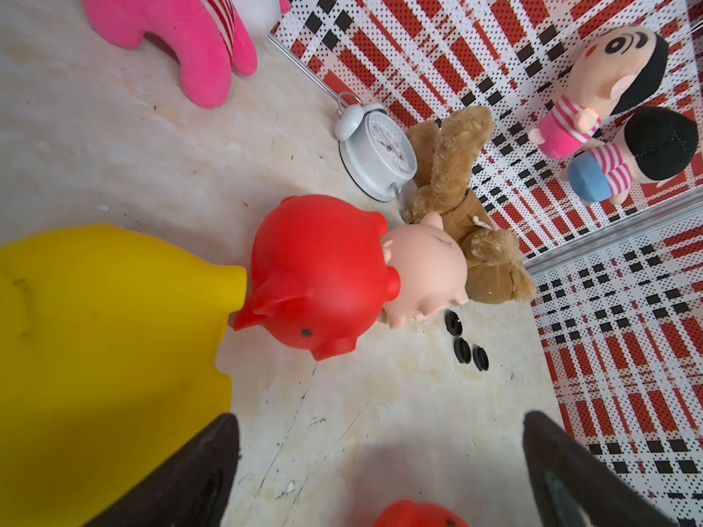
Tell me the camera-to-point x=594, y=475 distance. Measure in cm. 6.3 cm
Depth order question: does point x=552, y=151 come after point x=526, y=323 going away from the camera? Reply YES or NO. NO
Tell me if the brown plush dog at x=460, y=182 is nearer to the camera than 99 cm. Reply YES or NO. YES
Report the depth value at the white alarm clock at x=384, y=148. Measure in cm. 41.1 cm
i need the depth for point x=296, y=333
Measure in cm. 20.4 cm
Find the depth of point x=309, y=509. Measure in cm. 22.1 cm
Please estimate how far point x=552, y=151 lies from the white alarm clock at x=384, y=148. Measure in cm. 27.5 cm
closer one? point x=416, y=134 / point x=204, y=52 Point x=204, y=52
